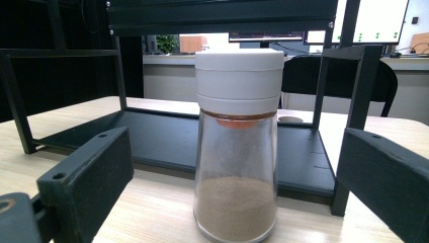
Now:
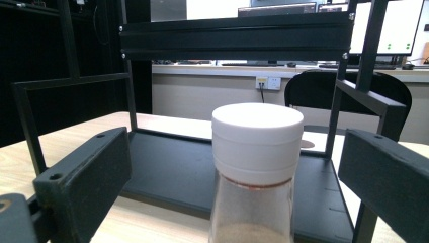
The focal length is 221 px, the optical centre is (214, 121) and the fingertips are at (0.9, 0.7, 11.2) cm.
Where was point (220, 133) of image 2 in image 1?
[202, 65]
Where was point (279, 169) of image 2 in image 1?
[262, 98]
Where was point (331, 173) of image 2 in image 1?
[318, 140]
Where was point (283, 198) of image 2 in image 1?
[267, 134]
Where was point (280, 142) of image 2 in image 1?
[262, 69]
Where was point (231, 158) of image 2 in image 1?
[214, 89]
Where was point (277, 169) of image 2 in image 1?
[260, 98]
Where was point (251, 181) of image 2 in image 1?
[234, 112]
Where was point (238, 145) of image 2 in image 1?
[220, 74]
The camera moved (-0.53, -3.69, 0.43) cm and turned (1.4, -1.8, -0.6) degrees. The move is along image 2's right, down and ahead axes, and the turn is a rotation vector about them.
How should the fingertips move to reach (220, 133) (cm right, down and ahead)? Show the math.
In image 1: (202, 65)
Lens distortion: small
With the camera's turn undone = (202, 65) rotated by (-1.4, 1.8, 0.6) degrees = (210, 71)
Disparity in y = 71 − 133 = -62 px
Pixels from centre = 71 − 121 = -50 px
Depth = (focal length × move down − pixels from centre × move ahead) / disparity = (221 × (-3.69) − (-50) × 0.43) / (-62) = (-815.49 − (-21.5)) / (-62) = -793.99 / (-62) = 12.8 cm
Right of the camera = (x − centre x) × depth / focal length = (220 − 214) × 12.8 / 221 = 0.3 cm
Down from the camera = (y − centre y) × depth / focal length = (133 − 121) × 12.8 / 221 = 0.7 cm
Offset = (right, down, depth) − fingertips = (0.3, 0.7, 12.8) − (0.9, 0.7, 11.2) = (-0.6, 0.0, 1.6) cm
Between the fingers? maybe
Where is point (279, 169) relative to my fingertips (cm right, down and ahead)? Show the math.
In image 1: (262, 98)
Lens distortion: small
With the camera's turn undone = (262, 98) rotated by (-1.4, 1.8, 0.6) degrees = (269, 104)
Disparity in y = 104 − 169 = -65 px
Pixels from centre = 104 − 121 = -17 px
Depth = (focal length × move down − pixels from centre × move ahead) / disparity = (221 × (-3.69) − (-17) × 0.43) / (-65) = (-815.49 − (-7.31)) / (-65) = -808.18 / (-65) = 12.4 cm
Right of the camera = (x − centre x) × depth / focal length = (279 − 214) × 12.4 / 221 = 3.6 cm
Down from the camera = (y − centre y) × depth / focal length = (169 − 121) × 12.4 / 221 = 2.7 cm
Offset = (right, down, depth) − fingertips = (3.6, 2.7, 12.4) − (0.9, 0.7, 11.2) = (2.7, 2.0, 1.2) cm
Between the fingers? no
